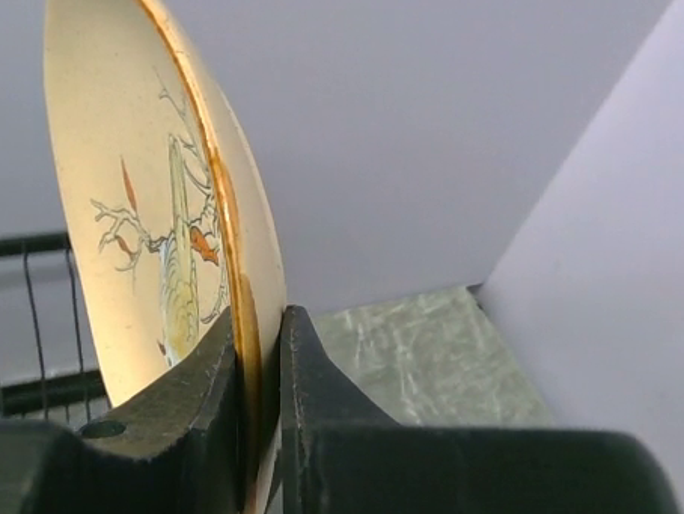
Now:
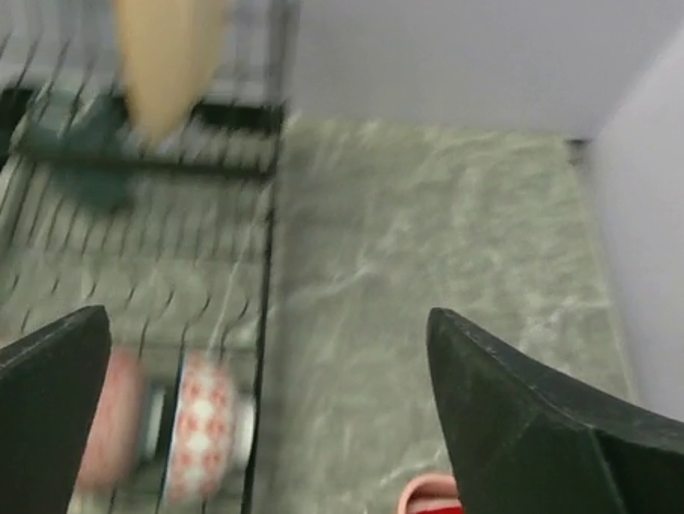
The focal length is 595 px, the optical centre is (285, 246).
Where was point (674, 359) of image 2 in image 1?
hidden
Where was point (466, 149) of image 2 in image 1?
[387, 328]
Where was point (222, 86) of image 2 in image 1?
hidden
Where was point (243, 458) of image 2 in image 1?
out of view
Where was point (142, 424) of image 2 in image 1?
out of view
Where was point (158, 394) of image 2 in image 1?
out of view
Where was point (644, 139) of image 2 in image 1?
[547, 284]
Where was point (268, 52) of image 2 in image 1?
hidden
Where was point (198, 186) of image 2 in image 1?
hidden
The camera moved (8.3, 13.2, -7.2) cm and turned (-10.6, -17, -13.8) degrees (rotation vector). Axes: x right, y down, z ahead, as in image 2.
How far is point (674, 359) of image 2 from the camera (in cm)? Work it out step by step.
Match in image 1: hidden, so can't triangulate
Estimated depth: about 54.5 cm
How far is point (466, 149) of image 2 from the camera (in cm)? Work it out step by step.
Match in image 1: (387, 328)
Lens distortion: small
Corrected for the turn = (387, 328) rotated by (10.6, 17, 13.8) degrees = (569, 267)
Parallax in y = 267 - 149 = 118 px
Pixels from centre = 267 - 246 = 21 px
Depth = (focal length * move down - pixels from centre * move ahead) / parallax = (595 * 13.2 - 21 * (-7.2)) / 118 = (7854 - (-151.2)) / 118 = 8005.2 / 118 = 67.8 cm
